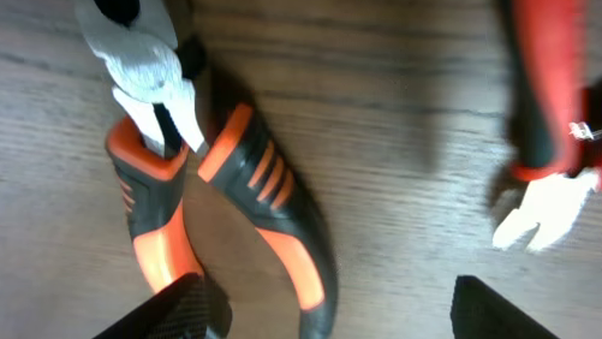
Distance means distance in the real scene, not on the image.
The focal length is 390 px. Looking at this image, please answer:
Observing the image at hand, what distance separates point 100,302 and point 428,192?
14.3 centimetres

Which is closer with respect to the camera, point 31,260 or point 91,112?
point 91,112

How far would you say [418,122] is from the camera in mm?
95

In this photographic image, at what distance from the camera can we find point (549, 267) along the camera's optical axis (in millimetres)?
121

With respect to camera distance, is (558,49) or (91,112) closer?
(558,49)

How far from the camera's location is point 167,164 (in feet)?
0.31

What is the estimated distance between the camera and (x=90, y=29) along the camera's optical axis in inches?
3.01

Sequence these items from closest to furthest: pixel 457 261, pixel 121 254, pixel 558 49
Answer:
1. pixel 558 49
2. pixel 457 261
3. pixel 121 254

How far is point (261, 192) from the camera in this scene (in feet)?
0.31

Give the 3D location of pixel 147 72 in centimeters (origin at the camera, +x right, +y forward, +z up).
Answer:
(-3.1, 8.0, 2.0)

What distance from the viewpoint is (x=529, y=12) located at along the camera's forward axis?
65 millimetres

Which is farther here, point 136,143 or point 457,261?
point 457,261

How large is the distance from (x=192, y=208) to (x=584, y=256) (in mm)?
124

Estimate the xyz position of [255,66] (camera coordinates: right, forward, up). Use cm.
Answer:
(-1.1, 9.2, 2.4)

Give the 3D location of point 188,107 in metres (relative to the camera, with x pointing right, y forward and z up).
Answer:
(-0.024, 0.084, 0.013)

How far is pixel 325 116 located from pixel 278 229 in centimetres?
3.1

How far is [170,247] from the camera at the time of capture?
0.11m

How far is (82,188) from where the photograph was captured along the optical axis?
0.13 meters

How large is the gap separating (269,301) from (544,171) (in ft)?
0.35

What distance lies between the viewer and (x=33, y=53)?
3.89 inches

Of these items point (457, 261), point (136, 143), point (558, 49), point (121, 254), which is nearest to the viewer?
point (558, 49)

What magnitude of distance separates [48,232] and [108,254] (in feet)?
0.07

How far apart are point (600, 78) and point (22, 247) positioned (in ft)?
0.62
